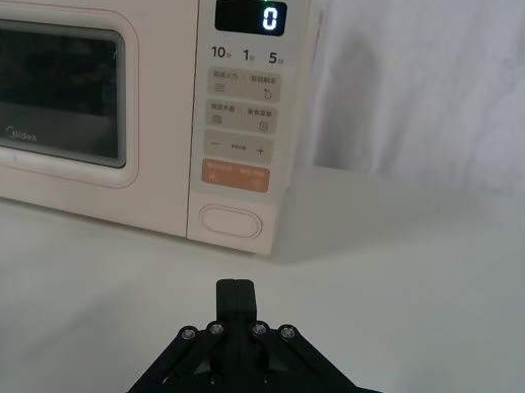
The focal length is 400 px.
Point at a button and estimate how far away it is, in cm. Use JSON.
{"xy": [230, 220], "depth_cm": 36.0}
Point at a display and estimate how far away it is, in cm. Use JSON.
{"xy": [248, 16], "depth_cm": 29.3}
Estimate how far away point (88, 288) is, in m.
0.33
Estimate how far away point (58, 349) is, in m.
0.27
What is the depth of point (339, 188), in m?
0.53
